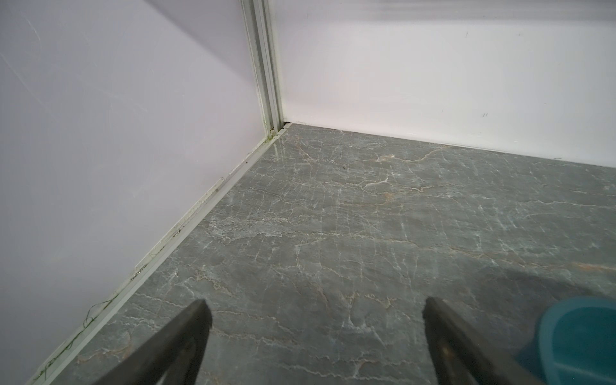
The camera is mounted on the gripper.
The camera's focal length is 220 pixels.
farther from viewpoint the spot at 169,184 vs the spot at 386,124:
The spot at 386,124.
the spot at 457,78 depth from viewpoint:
34.6cm.
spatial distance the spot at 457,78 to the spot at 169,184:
46.6cm.
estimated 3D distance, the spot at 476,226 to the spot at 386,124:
24.2cm.
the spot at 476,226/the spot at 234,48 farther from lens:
The spot at 234,48.
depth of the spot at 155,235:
30.2cm.
